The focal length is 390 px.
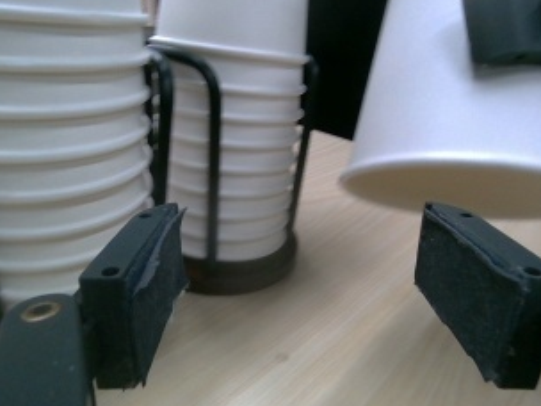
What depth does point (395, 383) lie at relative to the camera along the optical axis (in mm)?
183

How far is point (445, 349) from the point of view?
0.679 ft

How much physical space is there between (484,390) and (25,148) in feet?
0.723

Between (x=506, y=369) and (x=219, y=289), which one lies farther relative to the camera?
(x=219, y=289)

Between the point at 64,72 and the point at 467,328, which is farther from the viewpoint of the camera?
the point at 64,72

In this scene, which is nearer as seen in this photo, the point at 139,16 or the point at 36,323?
the point at 36,323

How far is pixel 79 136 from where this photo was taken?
0.431 feet

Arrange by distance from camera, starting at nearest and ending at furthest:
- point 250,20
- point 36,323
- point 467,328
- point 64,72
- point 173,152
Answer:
point 36,323
point 467,328
point 64,72
point 250,20
point 173,152

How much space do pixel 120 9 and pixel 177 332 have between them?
14.8 centimetres

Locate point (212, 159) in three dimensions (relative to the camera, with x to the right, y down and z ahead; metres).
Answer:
(-0.029, -0.022, 0.194)

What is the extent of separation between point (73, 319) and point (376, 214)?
1.038ft

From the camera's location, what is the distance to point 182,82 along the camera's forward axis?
0.619 feet

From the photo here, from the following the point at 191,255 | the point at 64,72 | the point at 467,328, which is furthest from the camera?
the point at 191,255

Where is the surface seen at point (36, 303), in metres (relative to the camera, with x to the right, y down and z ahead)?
(-0.041, 0.018, 0.067)

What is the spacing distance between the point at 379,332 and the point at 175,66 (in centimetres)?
17.6

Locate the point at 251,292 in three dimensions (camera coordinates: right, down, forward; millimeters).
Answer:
(-11, 54, 231)

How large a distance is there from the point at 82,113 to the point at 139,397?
117 millimetres

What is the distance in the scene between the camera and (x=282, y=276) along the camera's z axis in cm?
24.3

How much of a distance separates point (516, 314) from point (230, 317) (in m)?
0.161

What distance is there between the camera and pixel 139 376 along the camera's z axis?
0.073 m

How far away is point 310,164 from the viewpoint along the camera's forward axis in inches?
17.94

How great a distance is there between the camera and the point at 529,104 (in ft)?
0.329

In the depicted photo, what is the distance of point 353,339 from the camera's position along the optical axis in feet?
0.676
